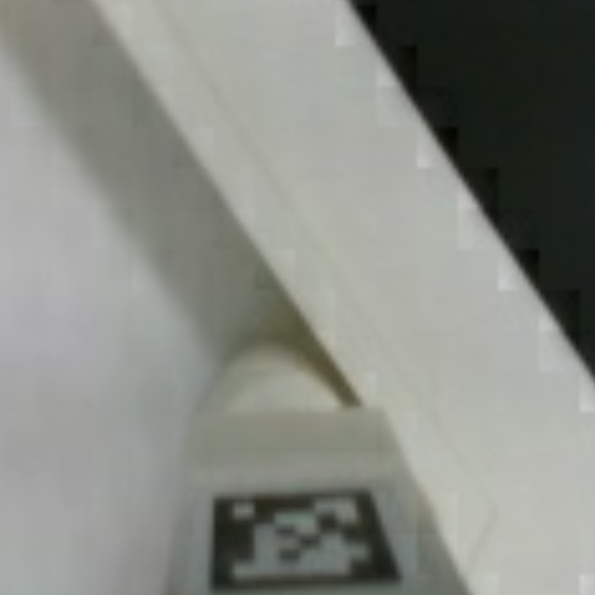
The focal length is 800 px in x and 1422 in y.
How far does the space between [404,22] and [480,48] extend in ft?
0.052

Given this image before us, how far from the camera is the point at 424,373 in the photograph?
0.446 feet

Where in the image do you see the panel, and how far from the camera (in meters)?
[282, 94], 0.131 meters

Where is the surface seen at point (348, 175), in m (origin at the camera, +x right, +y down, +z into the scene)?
(0.008, -0.011, 0.133)

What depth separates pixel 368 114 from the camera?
0.133 meters

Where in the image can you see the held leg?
[307, 536]

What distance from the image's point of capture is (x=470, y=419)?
13.7 centimetres

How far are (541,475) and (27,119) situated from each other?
0.331 feet

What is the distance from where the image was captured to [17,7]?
151mm

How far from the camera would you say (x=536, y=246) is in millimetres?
166

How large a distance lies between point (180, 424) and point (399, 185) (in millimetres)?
53

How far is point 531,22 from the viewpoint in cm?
16.4

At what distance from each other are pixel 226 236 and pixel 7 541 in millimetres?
54

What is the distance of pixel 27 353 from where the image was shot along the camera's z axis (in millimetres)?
154

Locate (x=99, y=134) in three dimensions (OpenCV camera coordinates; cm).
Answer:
(-3.8, -1.8, 15.4)

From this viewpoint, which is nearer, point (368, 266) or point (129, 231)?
point (368, 266)

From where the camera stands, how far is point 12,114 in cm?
15.2

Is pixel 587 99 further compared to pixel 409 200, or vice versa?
pixel 587 99
